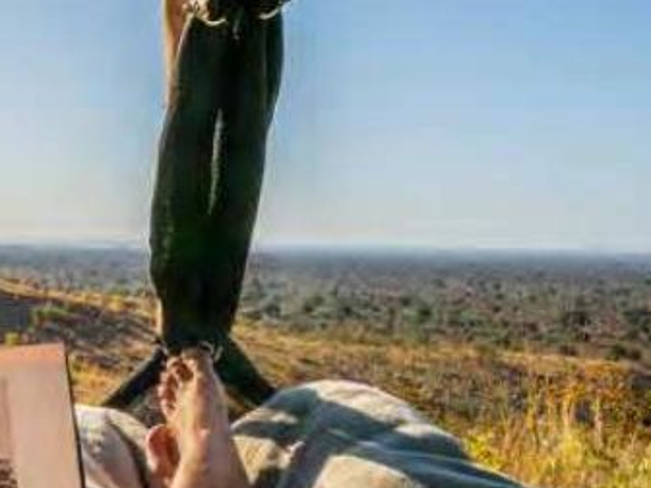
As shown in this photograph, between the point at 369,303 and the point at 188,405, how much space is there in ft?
92.1

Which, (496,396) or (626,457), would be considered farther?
(496,396)

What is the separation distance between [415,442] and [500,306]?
2974 centimetres

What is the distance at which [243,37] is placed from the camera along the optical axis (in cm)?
213

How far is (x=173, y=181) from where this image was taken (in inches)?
85.0

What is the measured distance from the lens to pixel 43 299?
624 inches

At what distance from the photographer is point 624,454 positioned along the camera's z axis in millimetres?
3287

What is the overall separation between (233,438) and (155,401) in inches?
25.9

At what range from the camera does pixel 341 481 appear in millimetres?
1410

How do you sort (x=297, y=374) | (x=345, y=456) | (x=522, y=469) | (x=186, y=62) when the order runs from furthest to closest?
(x=297, y=374) → (x=522, y=469) → (x=186, y=62) → (x=345, y=456)

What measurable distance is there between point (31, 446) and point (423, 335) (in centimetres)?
1801

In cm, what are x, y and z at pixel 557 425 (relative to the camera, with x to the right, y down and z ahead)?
(69, 55, 351)

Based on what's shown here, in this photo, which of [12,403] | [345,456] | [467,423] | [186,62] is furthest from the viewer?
[467,423]

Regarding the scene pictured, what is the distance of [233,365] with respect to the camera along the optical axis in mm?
2272

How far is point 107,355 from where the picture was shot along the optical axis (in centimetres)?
1175

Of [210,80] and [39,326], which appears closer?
[210,80]

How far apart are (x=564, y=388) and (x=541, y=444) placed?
0.53 meters

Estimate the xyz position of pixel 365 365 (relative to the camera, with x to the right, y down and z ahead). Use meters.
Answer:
(0.44, 1.47, 13.62)

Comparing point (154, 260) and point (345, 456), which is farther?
point (154, 260)

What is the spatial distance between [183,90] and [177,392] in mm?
599

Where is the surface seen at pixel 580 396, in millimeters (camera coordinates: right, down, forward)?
(817, 497, 3793)

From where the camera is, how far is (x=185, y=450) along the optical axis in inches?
62.1

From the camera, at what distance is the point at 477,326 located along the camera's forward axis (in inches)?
963
